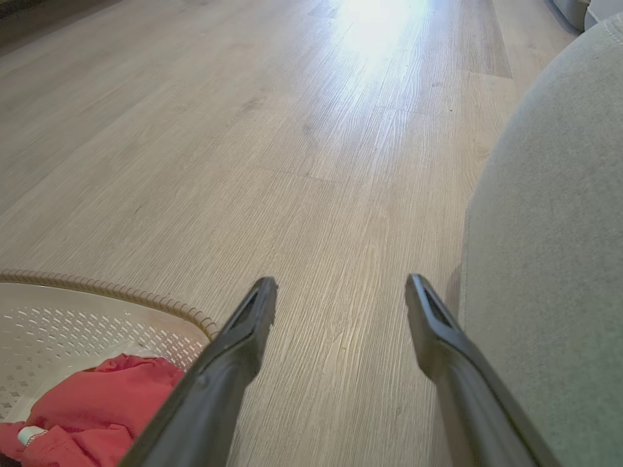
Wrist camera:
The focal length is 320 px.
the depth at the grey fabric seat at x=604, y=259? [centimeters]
Approximately 12.9 cm.
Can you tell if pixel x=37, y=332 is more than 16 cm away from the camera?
Yes.
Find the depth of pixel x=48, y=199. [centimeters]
Approximately 59.9 cm.
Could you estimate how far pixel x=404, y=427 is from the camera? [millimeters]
Approximately 341 mm.
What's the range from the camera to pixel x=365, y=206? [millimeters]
Approximately 559 mm.
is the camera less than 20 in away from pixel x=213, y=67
No.
